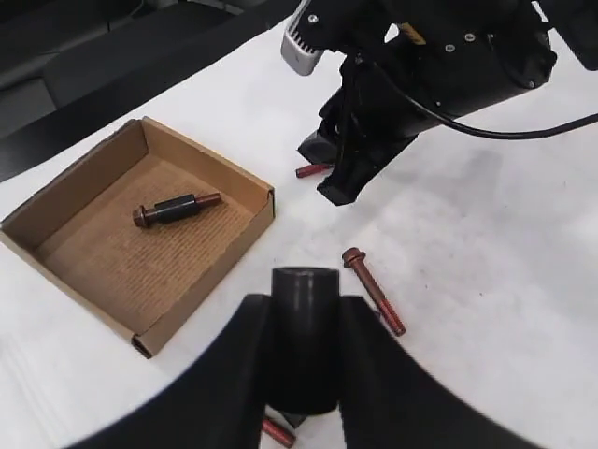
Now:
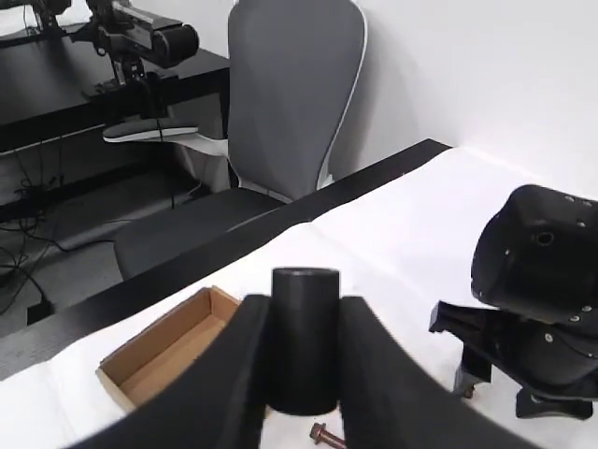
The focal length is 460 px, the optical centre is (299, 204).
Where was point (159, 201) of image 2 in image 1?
[92, 28]
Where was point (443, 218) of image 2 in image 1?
hidden
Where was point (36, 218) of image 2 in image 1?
out of view
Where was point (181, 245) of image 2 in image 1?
[121, 76]
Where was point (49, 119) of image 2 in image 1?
out of view
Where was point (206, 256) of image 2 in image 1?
[137, 81]
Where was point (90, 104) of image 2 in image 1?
out of view
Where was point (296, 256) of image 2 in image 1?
[256, 76]
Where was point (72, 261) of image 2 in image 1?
[5, 103]
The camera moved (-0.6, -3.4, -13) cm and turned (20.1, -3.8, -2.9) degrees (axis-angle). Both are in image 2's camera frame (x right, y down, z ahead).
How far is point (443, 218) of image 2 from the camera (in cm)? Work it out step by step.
Match in image 1: hidden, so can't triangulate
Estimated depth ≈ 72.7 cm
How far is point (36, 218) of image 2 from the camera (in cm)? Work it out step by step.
Match in image 1: out of view, so can't triangulate
Estimated depth ≈ 204.6 cm
